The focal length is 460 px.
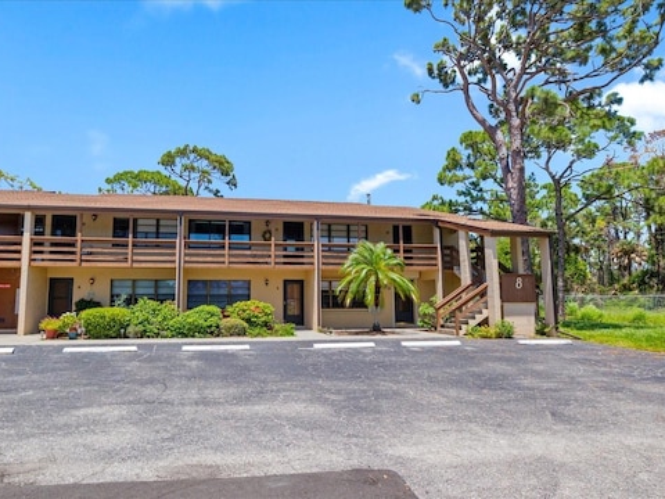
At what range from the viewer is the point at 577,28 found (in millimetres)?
22851

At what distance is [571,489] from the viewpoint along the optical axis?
3863mm

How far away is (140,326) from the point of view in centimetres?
1474

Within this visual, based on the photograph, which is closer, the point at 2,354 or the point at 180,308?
the point at 2,354

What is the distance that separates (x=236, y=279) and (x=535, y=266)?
22.8m

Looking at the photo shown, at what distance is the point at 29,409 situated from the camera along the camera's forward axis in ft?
19.3

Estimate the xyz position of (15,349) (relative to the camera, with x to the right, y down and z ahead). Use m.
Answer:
(-8.19, 2.60, 11.24)

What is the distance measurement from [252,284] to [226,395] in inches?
496

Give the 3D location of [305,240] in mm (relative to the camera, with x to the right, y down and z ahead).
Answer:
(-1236, -393, 20379)

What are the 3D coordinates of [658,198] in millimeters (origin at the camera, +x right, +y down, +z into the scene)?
(16446, -2562, 25056)

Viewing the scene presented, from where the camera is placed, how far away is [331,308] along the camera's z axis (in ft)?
66.3

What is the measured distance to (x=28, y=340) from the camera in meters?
13.6

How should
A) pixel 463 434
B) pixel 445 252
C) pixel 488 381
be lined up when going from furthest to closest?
pixel 445 252 → pixel 488 381 → pixel 463 434

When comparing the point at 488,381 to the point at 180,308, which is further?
the point at 180,308

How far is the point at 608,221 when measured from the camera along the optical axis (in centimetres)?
4160

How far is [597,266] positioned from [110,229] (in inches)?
1729

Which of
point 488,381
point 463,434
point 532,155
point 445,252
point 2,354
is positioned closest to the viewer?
point 463,434

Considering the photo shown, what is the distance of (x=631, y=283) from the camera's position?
37.4m

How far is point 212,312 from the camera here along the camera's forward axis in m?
15.8

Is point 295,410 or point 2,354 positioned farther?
point 2,354

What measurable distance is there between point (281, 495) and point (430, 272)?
58.7 ft

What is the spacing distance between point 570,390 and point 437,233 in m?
12.5

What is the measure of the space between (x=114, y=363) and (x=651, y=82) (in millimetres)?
26526
